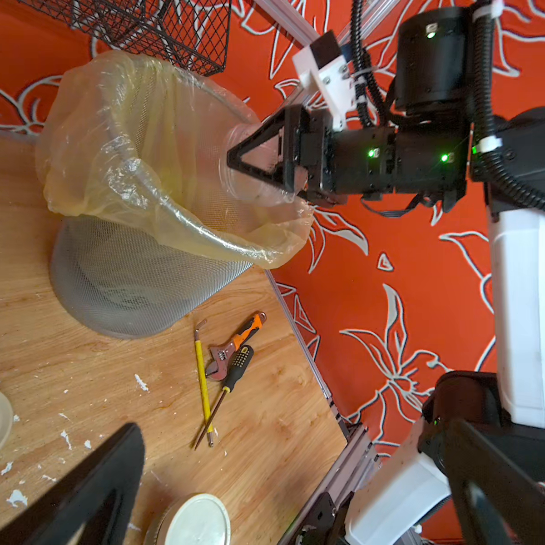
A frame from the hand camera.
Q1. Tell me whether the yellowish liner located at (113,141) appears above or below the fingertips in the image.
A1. above

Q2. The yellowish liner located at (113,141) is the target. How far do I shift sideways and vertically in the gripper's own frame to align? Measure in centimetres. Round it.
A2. left 15 centimetres, then up 6 centimetres

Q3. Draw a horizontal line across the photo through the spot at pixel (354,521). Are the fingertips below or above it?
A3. above

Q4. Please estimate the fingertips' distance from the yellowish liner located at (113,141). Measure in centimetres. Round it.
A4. 26 centimetres

